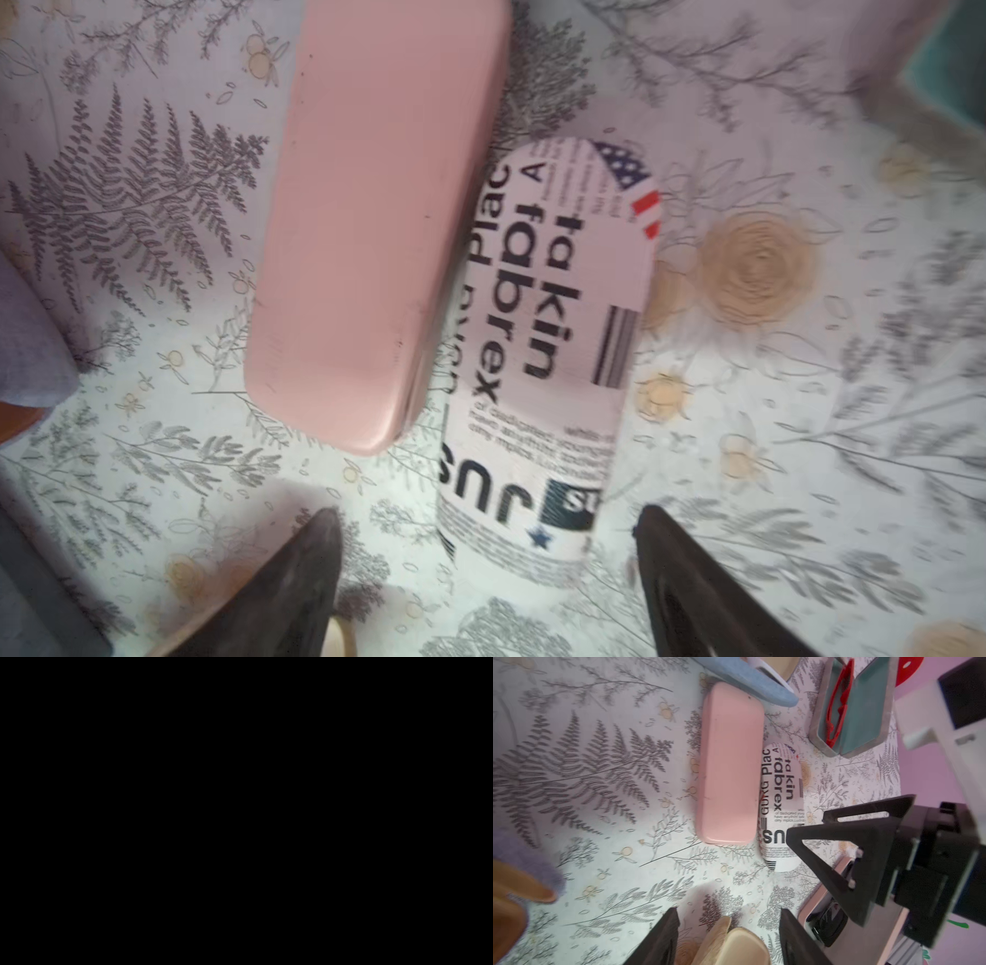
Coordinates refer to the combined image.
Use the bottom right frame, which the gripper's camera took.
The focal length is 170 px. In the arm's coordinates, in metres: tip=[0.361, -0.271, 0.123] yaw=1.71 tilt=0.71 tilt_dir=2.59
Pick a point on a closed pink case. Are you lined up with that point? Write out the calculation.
Closed pink case: at (729, 768)
Where the gripper would land if it went straight down: (686, 869)
Error right in the image ≈ 0.037 m
Error up in the image ≈ 0.102 m
Image right, in the arm's axes = (cos(yaw), sin(yaw)) = (cos(1.71), sin(1.71)) = (-0.139, 0.990)
Image up, in the arm's axes = (-sin(yaw), cos(yaw)) = (-0.990, -0.139)
Move = error right · image right + error up · image up = 0.037 · (-0.139, 0.990) + 0.102 · (-0.990, -0.139) = (-0.106, 0.022) m
Target = tip + move = (0.361, -0.271) + (-0.106, 0.022) = (0.255, -0.249) m
Distance to move = √((-0.106)² + 0.022²) = 0.108 m
Lined up (within 0.02 m)? 0.108 ≥ 0.02, so no
